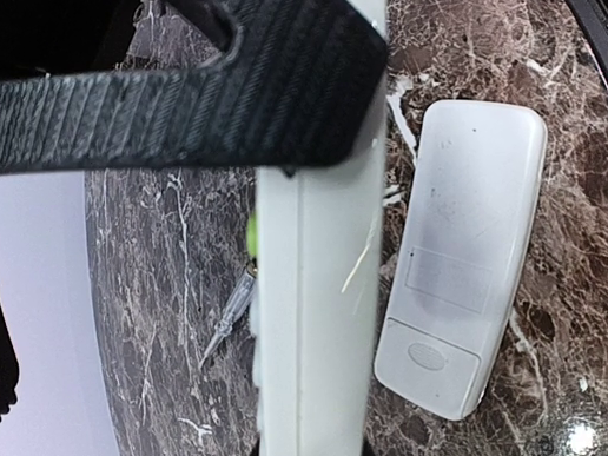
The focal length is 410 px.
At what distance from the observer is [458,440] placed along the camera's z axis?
6.48 inches

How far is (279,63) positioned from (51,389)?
0.706 m

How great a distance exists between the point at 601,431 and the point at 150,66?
1.700 ft

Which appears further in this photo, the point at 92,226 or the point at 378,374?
the point at 92,226

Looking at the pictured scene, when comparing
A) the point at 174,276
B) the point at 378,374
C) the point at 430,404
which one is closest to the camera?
the point at 430,404

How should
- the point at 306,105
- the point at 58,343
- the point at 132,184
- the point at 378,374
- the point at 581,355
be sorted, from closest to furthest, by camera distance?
the point at 306,105 → the point at 581,355 → the point at 378,374 → the point at 132,184 → the point at 58,343

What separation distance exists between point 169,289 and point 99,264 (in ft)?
0.844

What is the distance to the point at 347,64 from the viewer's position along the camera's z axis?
37 millimetres

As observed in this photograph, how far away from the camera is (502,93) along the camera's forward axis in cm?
15.5

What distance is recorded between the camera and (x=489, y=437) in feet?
0.504

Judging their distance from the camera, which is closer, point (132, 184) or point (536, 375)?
point (536, 375)

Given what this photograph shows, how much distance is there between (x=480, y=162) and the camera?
0.478 ft

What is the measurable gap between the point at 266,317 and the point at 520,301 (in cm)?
14.1

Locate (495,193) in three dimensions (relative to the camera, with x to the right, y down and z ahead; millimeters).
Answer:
(73, -13, 141)

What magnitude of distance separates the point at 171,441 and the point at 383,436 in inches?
11.74

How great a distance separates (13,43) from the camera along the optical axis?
0.072 m

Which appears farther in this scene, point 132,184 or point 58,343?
point 58,343

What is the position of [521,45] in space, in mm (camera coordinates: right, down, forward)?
(94, -80, 146)

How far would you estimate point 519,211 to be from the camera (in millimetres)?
135

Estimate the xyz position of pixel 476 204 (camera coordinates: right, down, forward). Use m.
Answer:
(0.067, -0.009, 0.147)

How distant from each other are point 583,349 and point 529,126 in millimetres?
89

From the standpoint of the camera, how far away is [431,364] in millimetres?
160

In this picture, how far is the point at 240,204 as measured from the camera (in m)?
0.289
